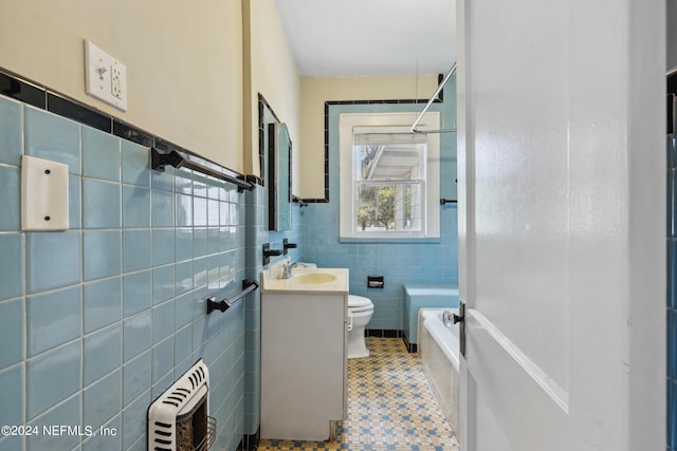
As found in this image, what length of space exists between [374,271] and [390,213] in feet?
2.06

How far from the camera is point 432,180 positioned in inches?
127

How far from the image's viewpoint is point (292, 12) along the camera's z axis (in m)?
2.27

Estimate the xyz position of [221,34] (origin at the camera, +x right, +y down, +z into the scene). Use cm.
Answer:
(-49, -80, 132)

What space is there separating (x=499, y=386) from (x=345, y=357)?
1136mm

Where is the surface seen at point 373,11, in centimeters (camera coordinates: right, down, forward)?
(25, -153, 224)

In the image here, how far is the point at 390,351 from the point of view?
9.30 ft

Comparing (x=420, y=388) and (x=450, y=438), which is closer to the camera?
(x=450, y=438)

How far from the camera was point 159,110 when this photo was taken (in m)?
0.88

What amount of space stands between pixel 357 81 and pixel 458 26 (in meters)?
2.46

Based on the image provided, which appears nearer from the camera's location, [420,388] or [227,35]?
[227,35]

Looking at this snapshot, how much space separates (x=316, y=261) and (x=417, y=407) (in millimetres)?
1643

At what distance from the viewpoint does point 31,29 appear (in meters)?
0.53

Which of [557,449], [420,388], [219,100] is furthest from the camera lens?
[420,388]

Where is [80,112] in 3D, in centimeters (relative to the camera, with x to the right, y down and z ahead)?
(-50, -22, 62)

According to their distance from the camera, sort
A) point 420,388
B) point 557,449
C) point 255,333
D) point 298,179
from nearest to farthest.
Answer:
1. point 557,449
2. point 255,333
3. point 420,388
4. point 298,179

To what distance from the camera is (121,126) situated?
0.73 metres

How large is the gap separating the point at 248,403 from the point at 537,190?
165cm

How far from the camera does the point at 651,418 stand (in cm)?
29

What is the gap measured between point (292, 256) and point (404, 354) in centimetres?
131

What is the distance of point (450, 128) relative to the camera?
10.3 ft

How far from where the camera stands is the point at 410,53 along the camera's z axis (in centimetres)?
281

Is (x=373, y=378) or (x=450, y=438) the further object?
(x=373, y=378)
